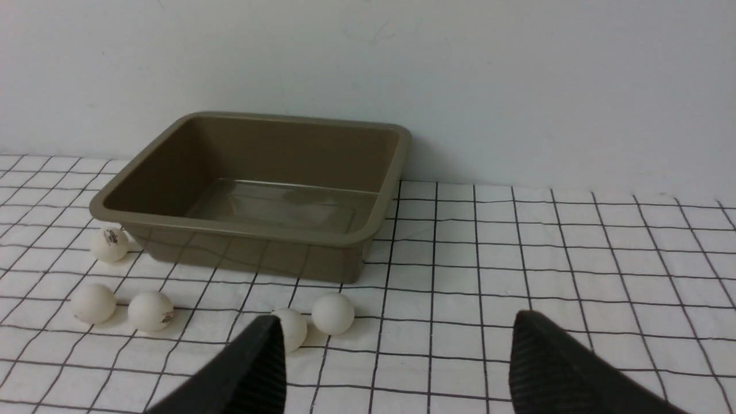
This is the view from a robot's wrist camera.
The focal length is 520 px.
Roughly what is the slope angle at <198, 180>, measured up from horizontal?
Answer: 75°
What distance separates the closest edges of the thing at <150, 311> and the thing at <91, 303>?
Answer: 1.4 in
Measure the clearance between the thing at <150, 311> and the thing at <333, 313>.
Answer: 5.4 in
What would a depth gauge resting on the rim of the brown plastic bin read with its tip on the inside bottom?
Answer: 3.5 in
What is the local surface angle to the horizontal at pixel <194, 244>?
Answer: 75°
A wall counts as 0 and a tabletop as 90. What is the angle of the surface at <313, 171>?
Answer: 5°
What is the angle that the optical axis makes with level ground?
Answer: 37°
